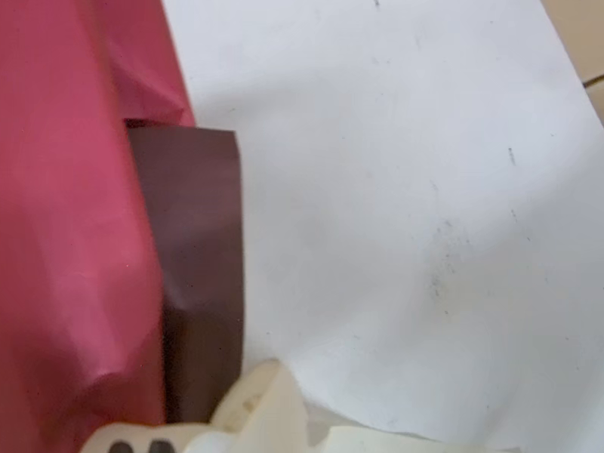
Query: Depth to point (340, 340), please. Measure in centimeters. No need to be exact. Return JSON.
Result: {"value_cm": 25}
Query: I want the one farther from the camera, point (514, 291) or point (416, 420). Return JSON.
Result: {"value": "point (514, 291)"}
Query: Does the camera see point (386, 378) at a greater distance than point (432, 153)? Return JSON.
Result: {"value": false}
